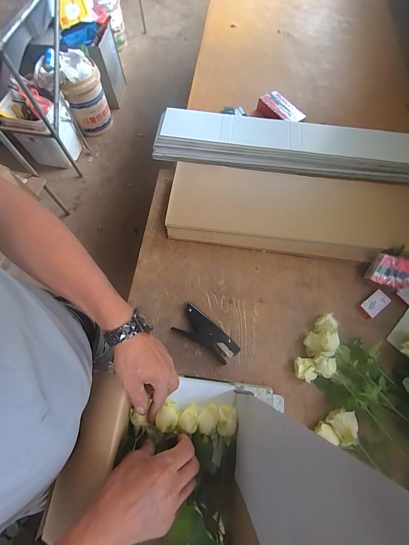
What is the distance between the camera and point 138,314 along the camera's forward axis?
342 mm

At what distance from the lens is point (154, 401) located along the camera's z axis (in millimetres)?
353

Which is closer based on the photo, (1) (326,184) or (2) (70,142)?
(1) (326,184)

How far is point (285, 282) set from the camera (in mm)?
599

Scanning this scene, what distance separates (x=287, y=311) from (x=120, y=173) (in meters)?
1.417

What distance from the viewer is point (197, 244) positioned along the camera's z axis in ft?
2.066

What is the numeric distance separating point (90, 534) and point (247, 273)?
0.499 m

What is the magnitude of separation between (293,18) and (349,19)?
0.270 meters

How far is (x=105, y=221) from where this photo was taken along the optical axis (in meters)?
1.472

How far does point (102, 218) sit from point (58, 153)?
1.424 ft

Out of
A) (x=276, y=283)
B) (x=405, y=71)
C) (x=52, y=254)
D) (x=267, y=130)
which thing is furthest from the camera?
(x=405, y=71)

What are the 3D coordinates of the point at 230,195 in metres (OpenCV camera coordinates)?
(0.074, -0.219, 0.679)

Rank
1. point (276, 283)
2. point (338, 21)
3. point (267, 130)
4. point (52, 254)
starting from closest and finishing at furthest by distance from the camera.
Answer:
point (52, 254)
point (276, 283)
point (267, 130)
point (338, 21)

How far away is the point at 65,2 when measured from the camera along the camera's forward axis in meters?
1.340

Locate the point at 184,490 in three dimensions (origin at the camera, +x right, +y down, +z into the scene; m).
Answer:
(-0.026, 0.285, 0.314)

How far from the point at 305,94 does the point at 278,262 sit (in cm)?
67.7

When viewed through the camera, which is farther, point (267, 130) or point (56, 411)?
point (267, 130)

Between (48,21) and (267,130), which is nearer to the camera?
(267,130)

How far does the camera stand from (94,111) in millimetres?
1491

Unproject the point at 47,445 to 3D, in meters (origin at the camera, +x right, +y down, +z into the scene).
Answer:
(-0.166, 0.183, 0.254)

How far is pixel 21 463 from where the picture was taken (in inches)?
9.11

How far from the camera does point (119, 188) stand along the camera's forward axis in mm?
1520

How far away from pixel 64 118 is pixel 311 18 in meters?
1.327
